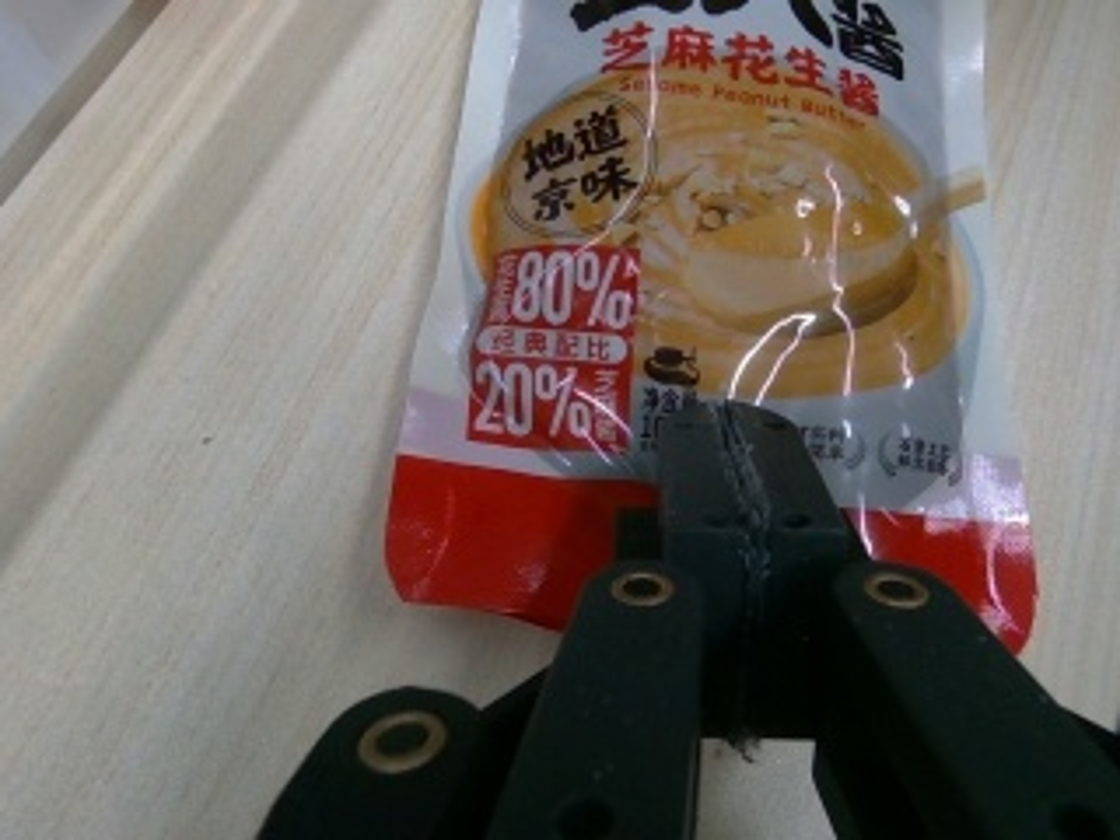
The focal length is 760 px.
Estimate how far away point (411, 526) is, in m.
0.10
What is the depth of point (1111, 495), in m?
0.12
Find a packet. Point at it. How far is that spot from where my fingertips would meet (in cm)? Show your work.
Where the fingertips would meet: pixel (719, 471), depth ≈ 11.4 cm
Packet: pixel (719, 218), depth ≈ 10.9 cm
Ahead = object depth - fingertip depth = 10.9 - 11.4 = -0.5 cm
Right of the fingertips ≈ 0.0 cm
Down from the fingertips ≈ -3.6 cm
Straight-line distance = √(ahead² + right² + down²) = √((-0.5)² + 0.0² + (-3.6)²) = 3.6 cm
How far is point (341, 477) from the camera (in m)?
0.11
